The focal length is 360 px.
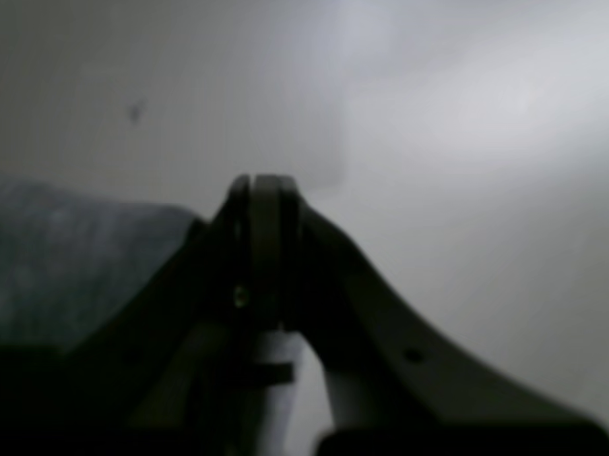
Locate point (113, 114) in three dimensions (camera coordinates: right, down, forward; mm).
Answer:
(-65, -39, 118)

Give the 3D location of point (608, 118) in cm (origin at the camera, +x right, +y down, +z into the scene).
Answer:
(14.8, -5.4, 18.8)

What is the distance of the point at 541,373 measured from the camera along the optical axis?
0.20 meters

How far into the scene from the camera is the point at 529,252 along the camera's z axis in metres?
0.19

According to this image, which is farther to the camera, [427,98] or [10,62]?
[427,98]

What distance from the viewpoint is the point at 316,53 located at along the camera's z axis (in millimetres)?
138

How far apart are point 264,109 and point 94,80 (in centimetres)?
5.8

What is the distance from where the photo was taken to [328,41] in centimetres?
13.9

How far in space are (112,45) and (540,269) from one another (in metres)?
0.21

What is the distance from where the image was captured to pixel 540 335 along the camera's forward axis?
0.20m

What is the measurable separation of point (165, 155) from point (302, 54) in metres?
0.06

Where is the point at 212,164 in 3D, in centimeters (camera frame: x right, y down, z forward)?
(-3.4, -2.4, 13.2)

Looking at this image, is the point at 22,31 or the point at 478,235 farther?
the point at 478,235

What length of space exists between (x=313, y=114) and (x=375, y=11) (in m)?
0.05

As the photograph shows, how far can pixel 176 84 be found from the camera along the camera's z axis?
0.404ft

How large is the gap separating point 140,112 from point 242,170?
0.133 ft

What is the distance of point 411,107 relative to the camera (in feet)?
0.50

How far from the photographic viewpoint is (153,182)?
12.6cm

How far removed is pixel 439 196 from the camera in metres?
0.16

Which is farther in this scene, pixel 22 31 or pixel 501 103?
pixel 501 103

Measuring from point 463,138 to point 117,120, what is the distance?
0.461 feet
